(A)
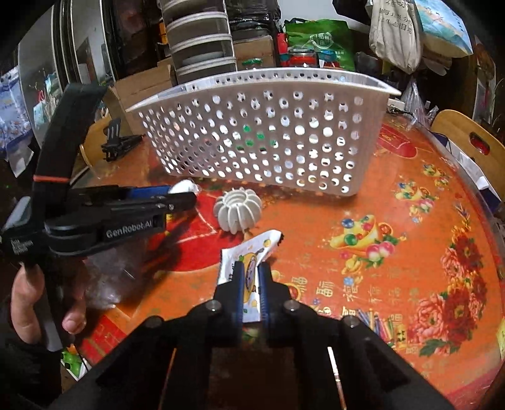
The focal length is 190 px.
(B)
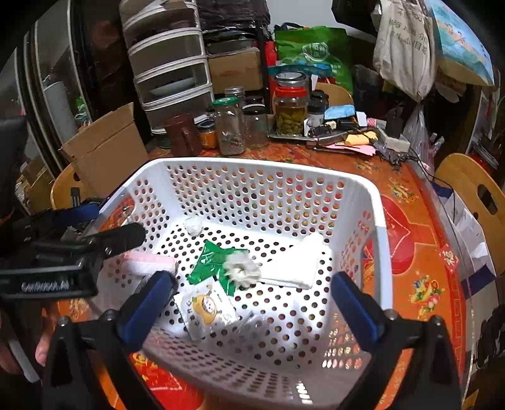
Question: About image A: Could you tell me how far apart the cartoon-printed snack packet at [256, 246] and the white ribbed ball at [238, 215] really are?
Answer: Approximately 3.0 centimetres.

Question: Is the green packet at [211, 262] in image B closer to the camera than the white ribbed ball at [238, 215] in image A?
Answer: No.

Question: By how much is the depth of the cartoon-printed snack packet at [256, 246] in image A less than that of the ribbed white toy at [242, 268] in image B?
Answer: 8.2 centimetres.

